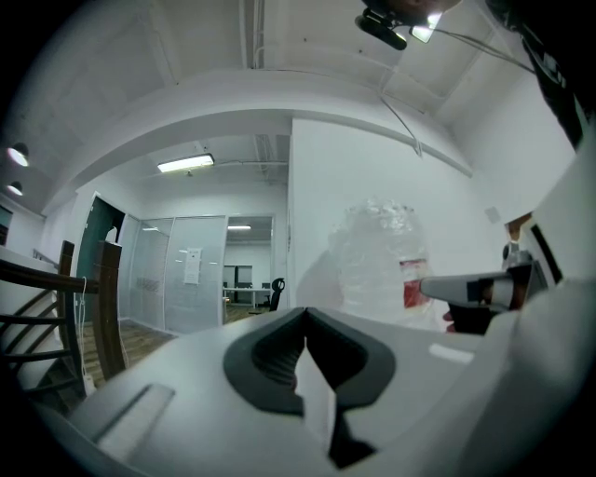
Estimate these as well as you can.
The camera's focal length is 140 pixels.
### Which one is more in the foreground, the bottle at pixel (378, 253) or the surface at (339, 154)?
The bottle at pixel (378, 253)

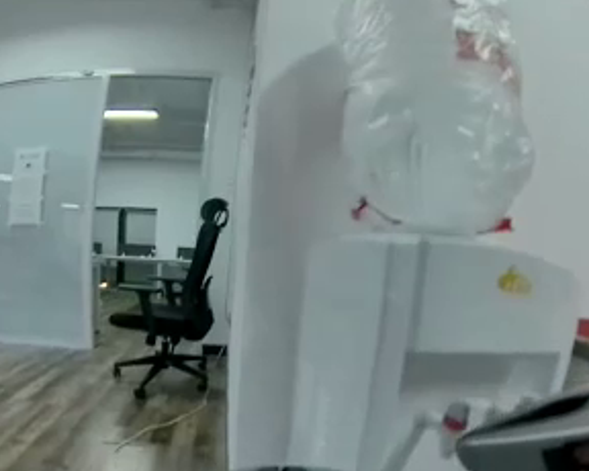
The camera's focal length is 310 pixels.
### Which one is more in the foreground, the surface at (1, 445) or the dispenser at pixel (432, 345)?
The dispenser at pixel (432, 345)

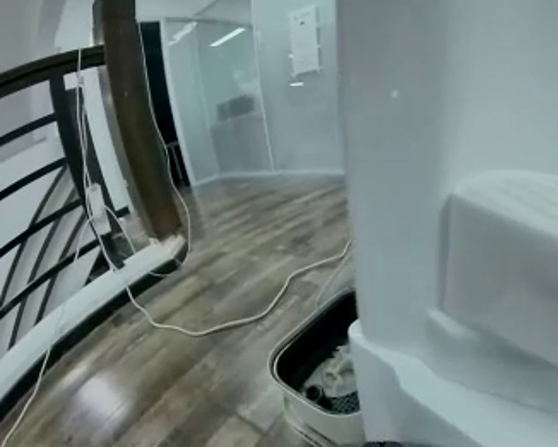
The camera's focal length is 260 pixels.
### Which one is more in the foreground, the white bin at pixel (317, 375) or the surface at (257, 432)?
The white bin at pixel (317, 375)

